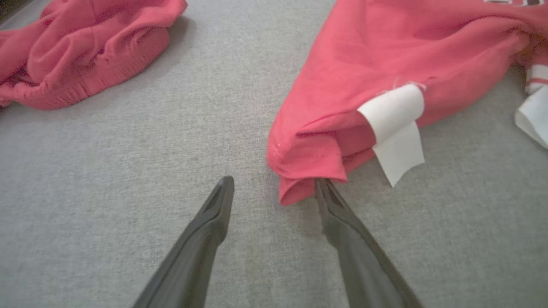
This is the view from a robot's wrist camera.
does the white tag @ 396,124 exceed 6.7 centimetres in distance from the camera Yes
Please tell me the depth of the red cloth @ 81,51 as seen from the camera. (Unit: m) I'd estimate 0.152 metres.
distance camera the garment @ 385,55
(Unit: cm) Maybe 14.7 centimetres.
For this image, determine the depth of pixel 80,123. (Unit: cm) It's roughly 16.1 centimetres from the lens.
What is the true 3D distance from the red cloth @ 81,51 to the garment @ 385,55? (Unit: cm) I get 22.7 centimetres.
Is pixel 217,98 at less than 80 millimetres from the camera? No
